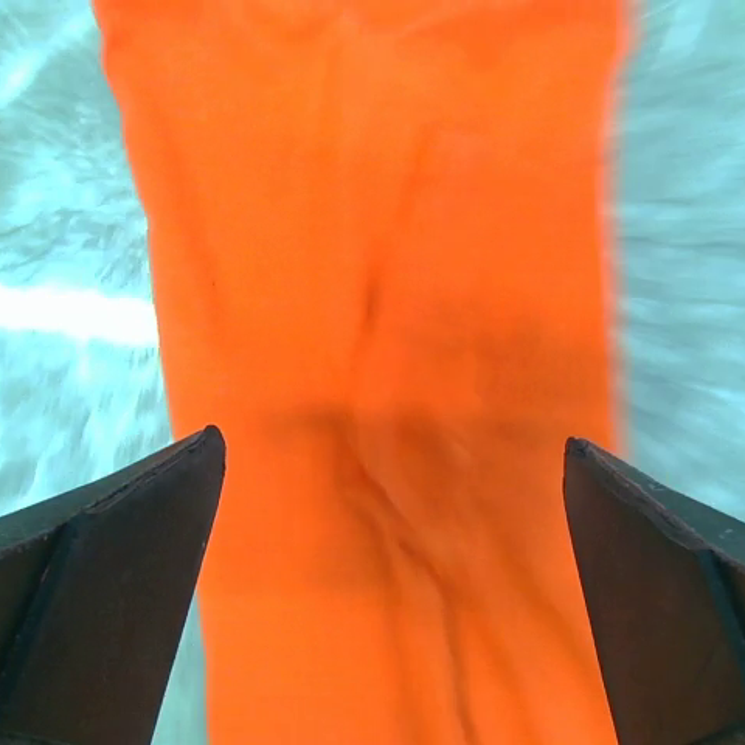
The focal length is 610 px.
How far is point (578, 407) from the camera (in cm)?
25.6
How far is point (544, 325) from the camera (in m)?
0.250
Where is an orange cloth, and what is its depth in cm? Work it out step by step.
Pixel: (371, 177)
Edges: (165, 372), (613, 372)
Size in pixels = 613 − 165 = 448 px
True size ≈ 18.2 cm
Distance = focal length × true size / size in pixels = 610 × 18.2 / 448 = 24.8 cm
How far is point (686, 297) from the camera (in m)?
0.267
